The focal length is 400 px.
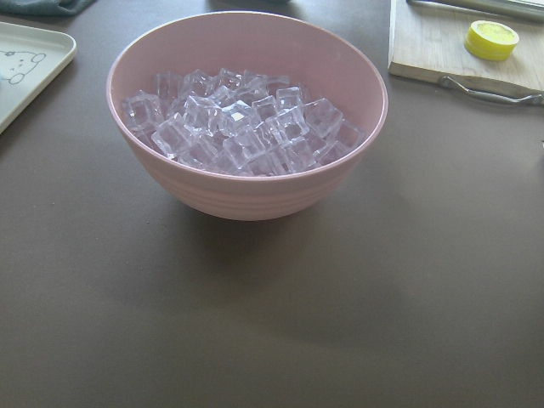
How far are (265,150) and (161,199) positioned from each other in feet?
0.346

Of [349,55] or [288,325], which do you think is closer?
[288,325]

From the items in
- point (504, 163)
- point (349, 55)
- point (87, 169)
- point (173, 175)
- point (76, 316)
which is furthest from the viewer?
point (504, 163)

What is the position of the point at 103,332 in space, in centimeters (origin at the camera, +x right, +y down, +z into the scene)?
(-11.5, 8.6, 26.9)

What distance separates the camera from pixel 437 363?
0.276 meters

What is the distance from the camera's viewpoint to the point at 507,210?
1.181ft

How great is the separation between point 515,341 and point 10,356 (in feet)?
1.150

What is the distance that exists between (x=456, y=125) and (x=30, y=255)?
0.417 meters

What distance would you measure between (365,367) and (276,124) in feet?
0.624

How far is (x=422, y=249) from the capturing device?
0.330m

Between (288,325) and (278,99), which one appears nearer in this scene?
(288,325)

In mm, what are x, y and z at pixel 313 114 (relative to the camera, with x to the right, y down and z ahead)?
(34, -76, 327)

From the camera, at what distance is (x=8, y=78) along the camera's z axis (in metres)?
0.395

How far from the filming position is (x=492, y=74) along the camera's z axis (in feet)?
1.528

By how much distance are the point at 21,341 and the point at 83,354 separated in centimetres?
4.3

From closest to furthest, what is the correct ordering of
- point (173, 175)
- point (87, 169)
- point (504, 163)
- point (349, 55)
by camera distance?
point (173, 175)
point (349, 55)
point (87, 169)
point (504, 163)

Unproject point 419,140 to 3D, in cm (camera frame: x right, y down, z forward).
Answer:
(15.0, -6.7, 40.3)

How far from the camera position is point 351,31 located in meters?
0.512

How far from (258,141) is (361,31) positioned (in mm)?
307

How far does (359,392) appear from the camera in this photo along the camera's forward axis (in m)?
0.261

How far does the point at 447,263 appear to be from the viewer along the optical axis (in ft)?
1.061

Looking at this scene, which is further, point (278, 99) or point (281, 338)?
point (278, 99)

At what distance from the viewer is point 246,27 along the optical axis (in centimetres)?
33.7
